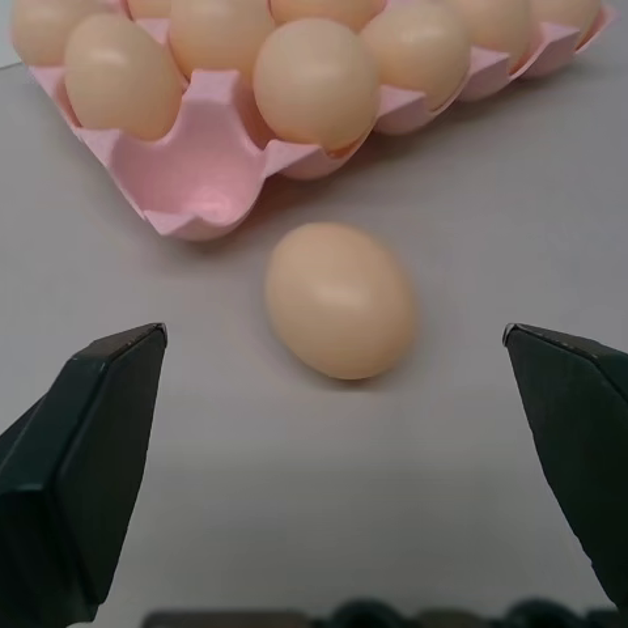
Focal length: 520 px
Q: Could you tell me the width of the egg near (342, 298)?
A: Maybe 0.04 m.
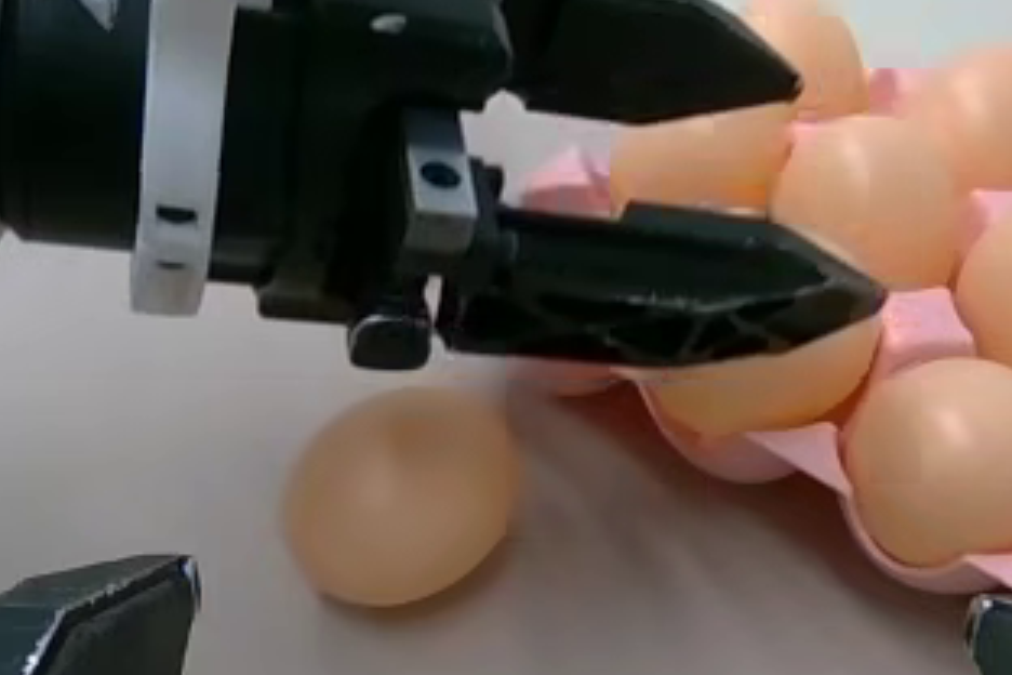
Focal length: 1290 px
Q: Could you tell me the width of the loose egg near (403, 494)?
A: Maybe 0.05 m.
